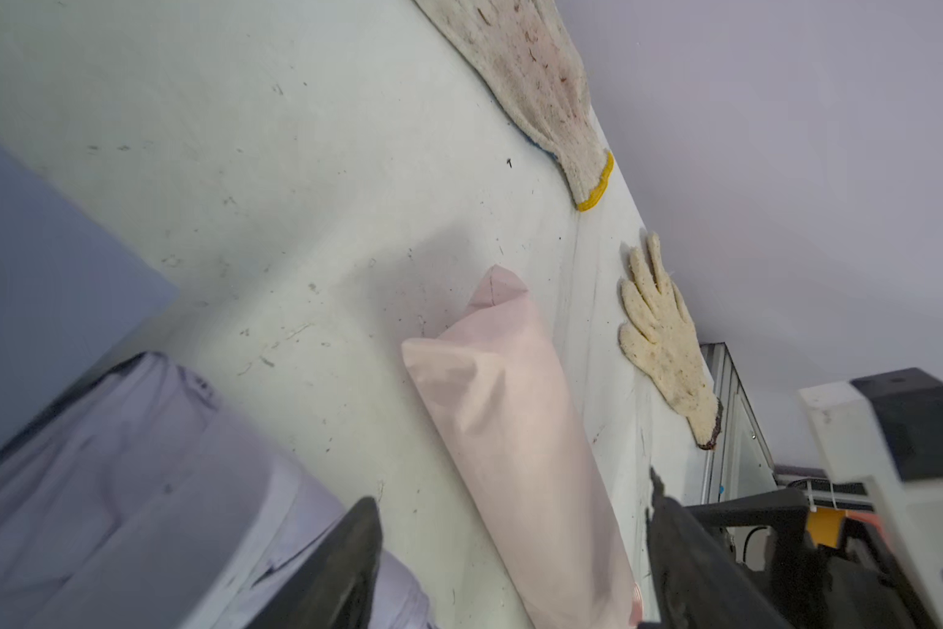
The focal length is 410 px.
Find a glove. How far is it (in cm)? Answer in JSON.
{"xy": [657, 339], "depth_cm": 37.9}
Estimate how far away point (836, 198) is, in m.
0.402
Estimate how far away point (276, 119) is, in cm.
15.7
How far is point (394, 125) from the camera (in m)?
0.199
